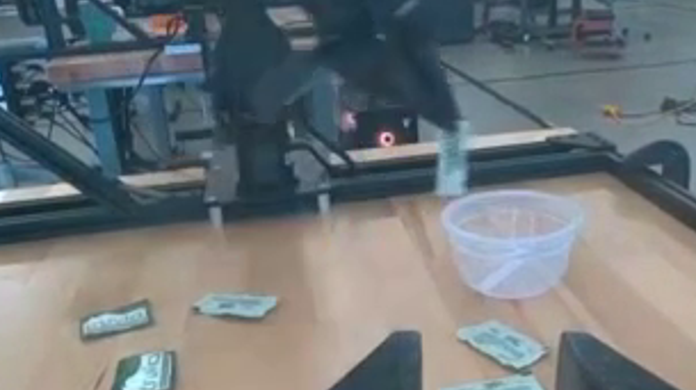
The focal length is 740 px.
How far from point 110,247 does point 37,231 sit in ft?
0.302

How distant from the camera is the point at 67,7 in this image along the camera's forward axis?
8.219ft

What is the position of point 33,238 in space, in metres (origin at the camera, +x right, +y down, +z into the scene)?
(-0.307, 0.044, 0.758)

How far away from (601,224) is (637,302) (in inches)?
6.13

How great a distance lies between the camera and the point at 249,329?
0.534 metres

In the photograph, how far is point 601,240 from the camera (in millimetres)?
627

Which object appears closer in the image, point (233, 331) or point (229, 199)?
point (233, 331)

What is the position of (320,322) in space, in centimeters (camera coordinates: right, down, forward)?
(-1.9, 9.3, 53.4)

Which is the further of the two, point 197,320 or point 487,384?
point 197,320

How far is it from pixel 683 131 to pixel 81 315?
13.558ft

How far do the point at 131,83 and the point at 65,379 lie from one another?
1647 mm

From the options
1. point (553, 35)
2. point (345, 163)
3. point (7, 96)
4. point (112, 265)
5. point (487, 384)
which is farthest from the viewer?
point (553, 35)

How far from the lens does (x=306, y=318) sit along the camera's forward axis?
1.785 ft

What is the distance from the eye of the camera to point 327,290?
0.583m

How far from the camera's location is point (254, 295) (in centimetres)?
58.7

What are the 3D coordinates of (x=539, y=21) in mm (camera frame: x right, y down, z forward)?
(1320, -1182, 5082)

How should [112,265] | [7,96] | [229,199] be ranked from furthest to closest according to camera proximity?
[7,96] → [229,199] → [112,265]

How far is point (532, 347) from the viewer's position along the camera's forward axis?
468 millimetres

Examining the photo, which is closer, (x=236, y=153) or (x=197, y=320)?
(x=197, y=320)

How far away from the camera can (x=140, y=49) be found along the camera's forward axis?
2138 millimetres

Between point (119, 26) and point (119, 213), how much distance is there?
5.370 ft

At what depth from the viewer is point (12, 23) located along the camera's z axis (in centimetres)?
262.3

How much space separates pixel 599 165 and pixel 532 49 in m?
4.388
